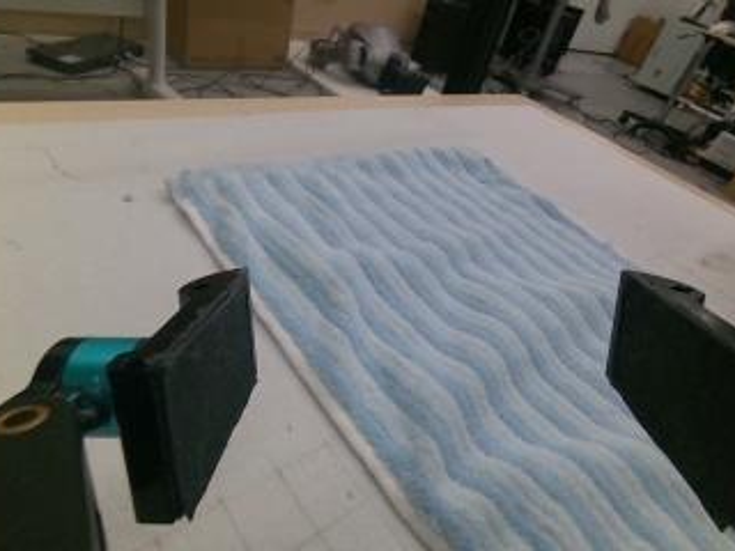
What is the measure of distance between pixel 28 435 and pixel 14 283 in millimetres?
177

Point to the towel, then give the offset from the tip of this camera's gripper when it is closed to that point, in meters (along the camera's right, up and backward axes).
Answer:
(449,299), offset (0.030, -0.005, -0.149)

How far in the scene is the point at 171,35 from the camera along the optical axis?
2.133 meters

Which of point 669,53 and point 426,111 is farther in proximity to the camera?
point 669,53

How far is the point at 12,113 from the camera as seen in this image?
0.303m

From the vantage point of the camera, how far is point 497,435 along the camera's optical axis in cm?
19.8

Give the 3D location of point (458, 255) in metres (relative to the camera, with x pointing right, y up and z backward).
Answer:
(0.055, 0.012, -0.298)

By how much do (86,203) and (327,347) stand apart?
0.145m

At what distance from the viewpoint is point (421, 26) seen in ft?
9.579

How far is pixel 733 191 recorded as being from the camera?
8.583ft

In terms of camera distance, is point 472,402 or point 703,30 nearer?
point 472,402

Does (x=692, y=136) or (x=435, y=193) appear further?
(x=692, y=136)

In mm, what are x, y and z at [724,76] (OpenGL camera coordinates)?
(2567, 1428, -3465)

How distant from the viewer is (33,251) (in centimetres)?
21.7

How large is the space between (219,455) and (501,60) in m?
3.827

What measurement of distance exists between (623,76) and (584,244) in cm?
471.7

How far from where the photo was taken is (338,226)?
293 mm

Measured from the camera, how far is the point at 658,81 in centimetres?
378.8
